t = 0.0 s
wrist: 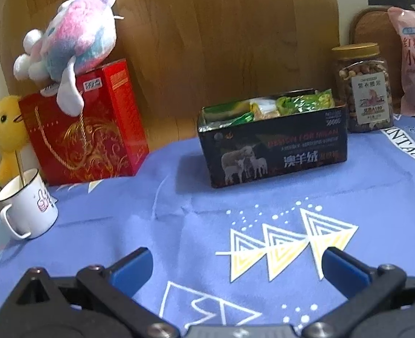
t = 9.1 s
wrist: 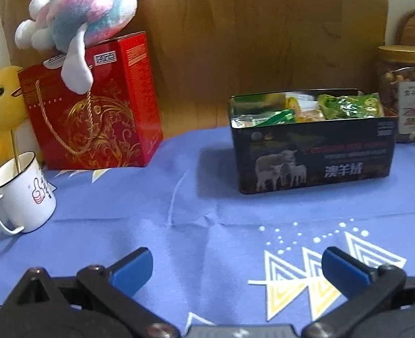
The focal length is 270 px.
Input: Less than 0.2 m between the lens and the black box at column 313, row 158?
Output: Nope
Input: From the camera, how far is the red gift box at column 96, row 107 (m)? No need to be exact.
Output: 0.36 m
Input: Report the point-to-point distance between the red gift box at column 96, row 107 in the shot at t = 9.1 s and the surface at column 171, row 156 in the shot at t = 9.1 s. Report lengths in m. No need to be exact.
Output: 0.14 m
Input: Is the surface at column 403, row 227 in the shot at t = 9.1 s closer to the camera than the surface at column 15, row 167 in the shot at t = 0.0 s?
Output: Yep
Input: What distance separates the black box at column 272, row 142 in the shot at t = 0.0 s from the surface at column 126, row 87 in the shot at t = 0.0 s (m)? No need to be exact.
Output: 0.28 m
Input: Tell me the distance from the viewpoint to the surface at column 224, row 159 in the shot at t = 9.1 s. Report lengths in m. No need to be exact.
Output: 0.38 m
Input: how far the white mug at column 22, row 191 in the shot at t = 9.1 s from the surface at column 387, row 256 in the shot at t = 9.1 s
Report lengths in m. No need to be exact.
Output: 0.43 m
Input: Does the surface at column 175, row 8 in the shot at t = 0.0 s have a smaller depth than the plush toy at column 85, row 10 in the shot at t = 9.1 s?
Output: Nope
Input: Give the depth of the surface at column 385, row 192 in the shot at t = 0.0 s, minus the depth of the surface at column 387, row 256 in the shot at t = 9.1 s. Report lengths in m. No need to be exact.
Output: 0.07 m
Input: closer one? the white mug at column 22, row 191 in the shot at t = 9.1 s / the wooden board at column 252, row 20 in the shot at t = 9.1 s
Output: The white mug
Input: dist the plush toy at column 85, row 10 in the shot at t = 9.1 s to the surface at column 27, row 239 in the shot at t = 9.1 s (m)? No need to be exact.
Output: 0.31 m
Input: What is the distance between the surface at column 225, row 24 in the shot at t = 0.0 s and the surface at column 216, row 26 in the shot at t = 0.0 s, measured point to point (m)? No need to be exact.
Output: 0.02 m
